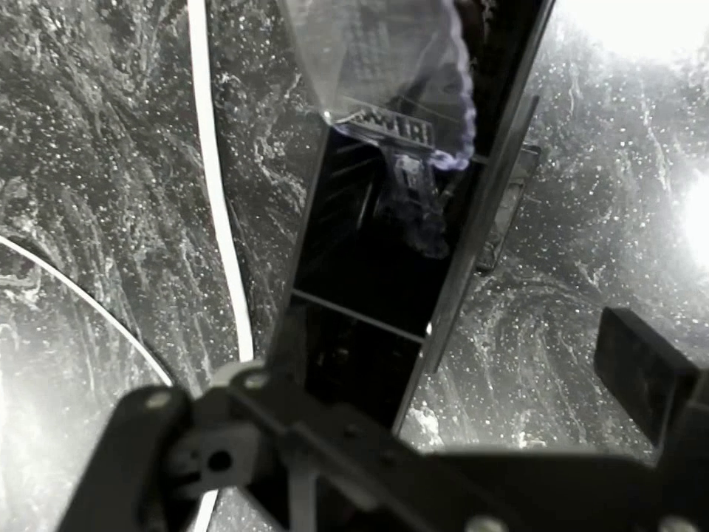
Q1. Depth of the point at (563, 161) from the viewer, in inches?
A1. Around 11.3 inches.

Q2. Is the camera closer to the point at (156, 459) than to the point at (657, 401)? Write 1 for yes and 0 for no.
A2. 1

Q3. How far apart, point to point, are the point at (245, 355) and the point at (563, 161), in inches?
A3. Around 9.2 inches.

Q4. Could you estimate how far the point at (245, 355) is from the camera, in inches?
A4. Around 14.5 inches.

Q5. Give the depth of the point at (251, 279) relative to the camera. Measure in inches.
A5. Around 13.9 inches.

